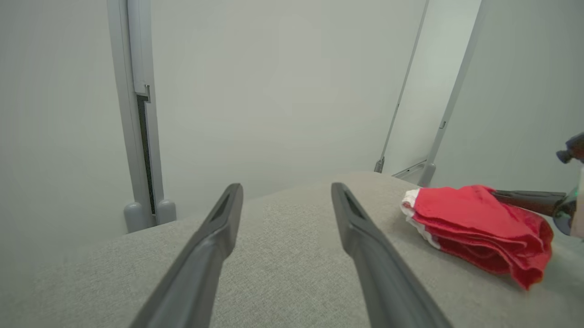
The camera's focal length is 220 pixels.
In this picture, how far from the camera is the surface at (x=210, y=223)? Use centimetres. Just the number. 8.0
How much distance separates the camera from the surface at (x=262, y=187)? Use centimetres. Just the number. 74.0
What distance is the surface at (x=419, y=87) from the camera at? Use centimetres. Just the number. 107.3
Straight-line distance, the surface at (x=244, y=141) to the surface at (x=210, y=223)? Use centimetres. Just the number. 56.9
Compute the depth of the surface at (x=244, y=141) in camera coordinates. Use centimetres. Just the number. 62.9
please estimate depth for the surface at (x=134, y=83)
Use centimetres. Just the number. 42.9
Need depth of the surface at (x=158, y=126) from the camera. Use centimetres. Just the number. 47.6
